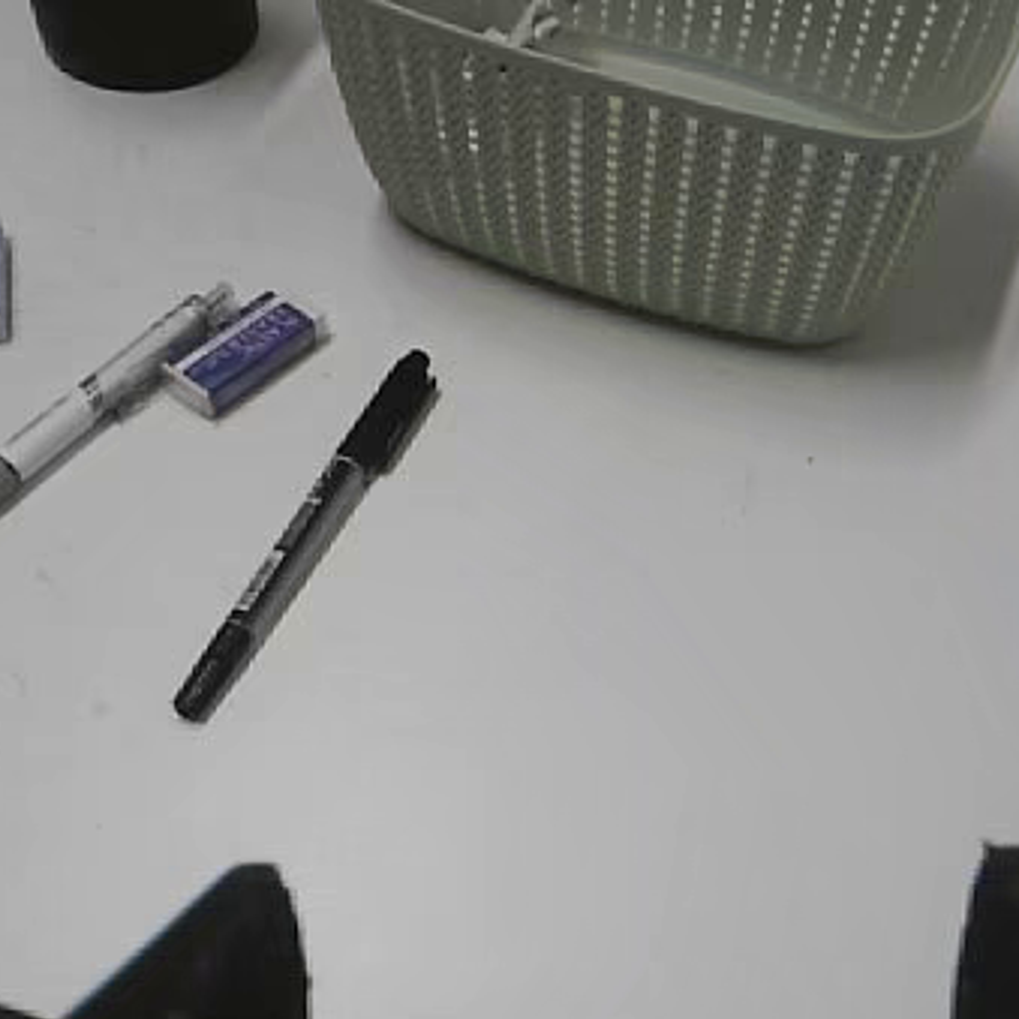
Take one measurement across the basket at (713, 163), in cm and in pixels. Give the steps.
True size ≈ 17.9 cm
Opposite edges: (371, 171), (951, 171)
Apparent size = 951 - 371 = 580 px
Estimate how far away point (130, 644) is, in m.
0.39
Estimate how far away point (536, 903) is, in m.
0.35
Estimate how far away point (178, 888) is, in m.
0.35
